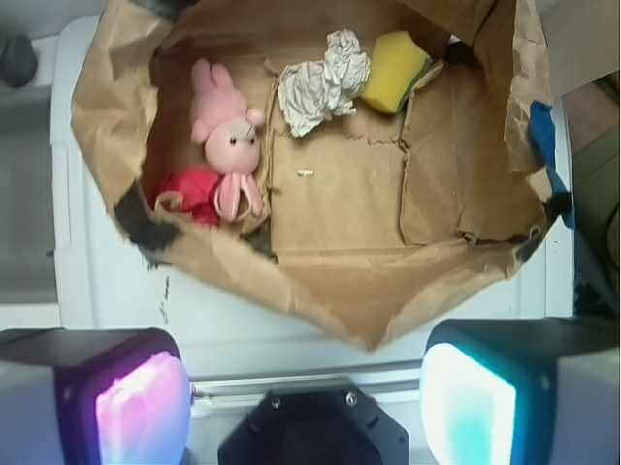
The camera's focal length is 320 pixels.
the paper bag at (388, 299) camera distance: 6 in.
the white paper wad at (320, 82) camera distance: 8 in.
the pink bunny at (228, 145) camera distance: 8 in.
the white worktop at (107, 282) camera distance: 10 in.
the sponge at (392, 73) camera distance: 9 in.
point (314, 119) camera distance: 9 in.
